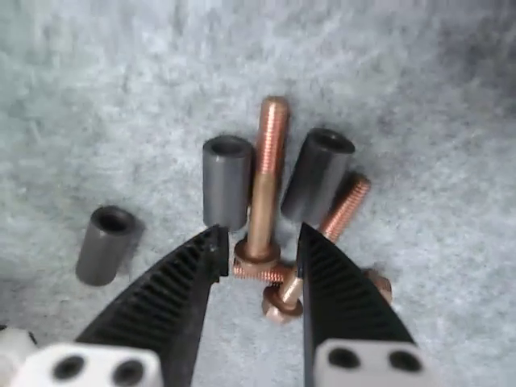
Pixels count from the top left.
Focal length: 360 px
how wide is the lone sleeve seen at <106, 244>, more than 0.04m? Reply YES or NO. NO
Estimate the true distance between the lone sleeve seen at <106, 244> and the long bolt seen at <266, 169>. 0.070m
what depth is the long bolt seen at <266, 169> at 0.134m
